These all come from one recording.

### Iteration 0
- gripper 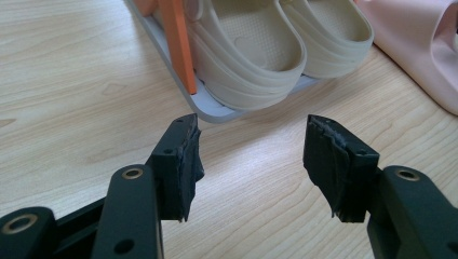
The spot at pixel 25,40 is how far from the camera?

Roughly 20.9 centimetres.

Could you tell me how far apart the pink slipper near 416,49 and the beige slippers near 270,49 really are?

Roughly 24.5 centimetres.


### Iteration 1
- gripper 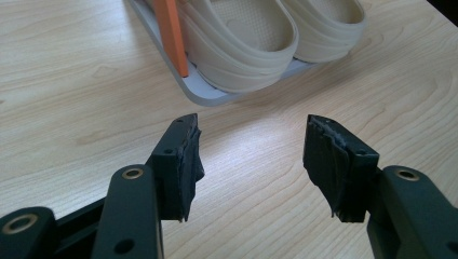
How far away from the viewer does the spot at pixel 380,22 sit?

Roughly 37.8 centimetres.

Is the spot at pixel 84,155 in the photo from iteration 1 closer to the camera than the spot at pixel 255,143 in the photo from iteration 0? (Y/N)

Y.

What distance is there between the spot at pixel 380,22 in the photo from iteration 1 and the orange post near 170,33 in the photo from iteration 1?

Roughly 36.1 centimetres.

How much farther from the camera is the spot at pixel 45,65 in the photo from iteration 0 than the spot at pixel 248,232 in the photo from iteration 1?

2.8 centimetres.

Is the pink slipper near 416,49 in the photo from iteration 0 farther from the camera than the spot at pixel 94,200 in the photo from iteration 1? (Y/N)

Y.

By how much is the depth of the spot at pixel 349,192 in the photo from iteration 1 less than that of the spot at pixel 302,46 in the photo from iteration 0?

12.6 centimetres.

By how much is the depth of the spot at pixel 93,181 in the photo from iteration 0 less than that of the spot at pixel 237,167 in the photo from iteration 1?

2.8 centimetres.

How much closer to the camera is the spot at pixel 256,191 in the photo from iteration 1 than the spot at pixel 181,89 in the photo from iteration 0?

3.1 centimetres.

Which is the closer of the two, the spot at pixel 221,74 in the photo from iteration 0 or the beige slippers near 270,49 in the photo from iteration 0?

The spot at pixel 221,74 in the photo from iteration 0.

